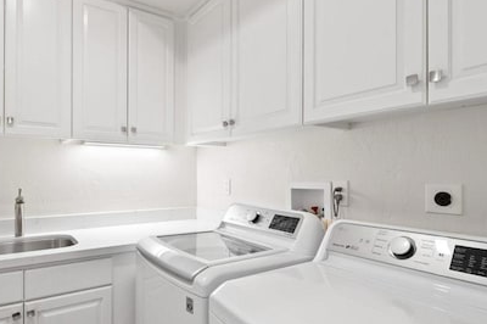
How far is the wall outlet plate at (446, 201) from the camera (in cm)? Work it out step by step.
Edge pixels: (425, 199), (463, 199)
True size: about 14.0 cm
Apparent size = 463 - 425 = 38 px
Focal length: about 320 px
Distance = focal length * true size / apparent size = 320 * 14.0 / 38 = 117.9 cm
